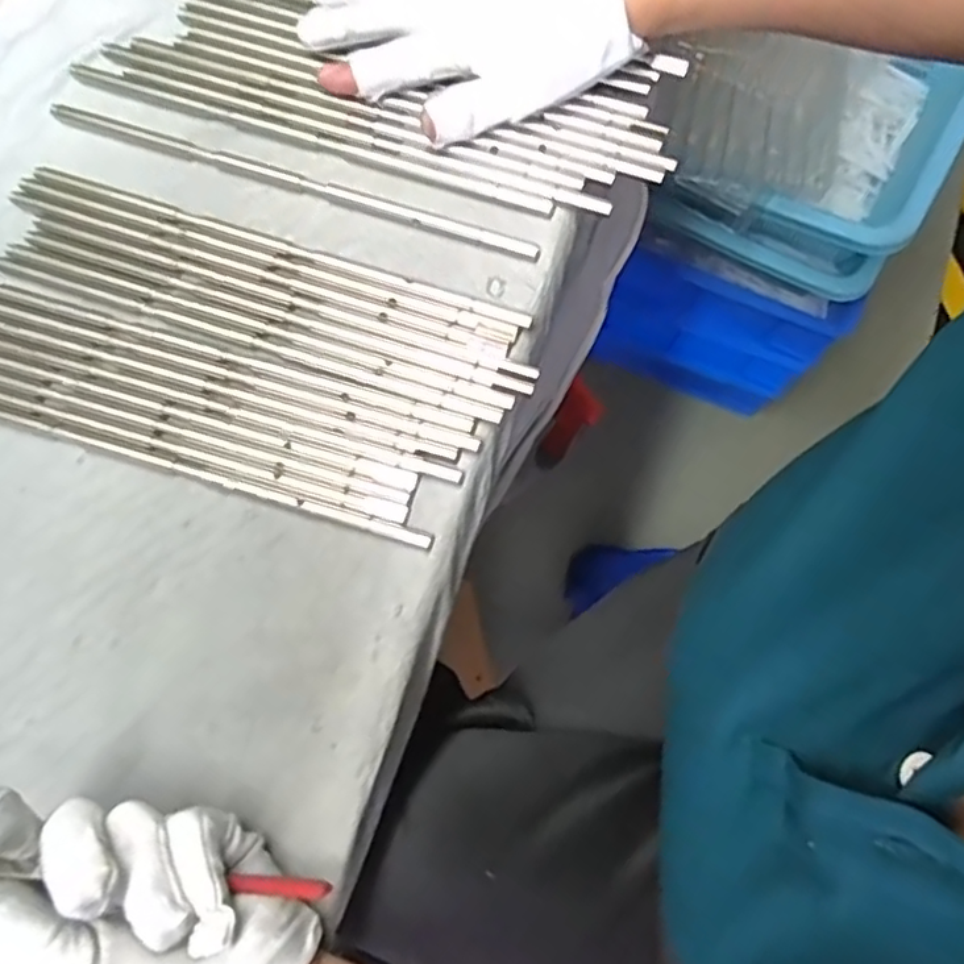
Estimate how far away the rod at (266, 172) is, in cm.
37.4
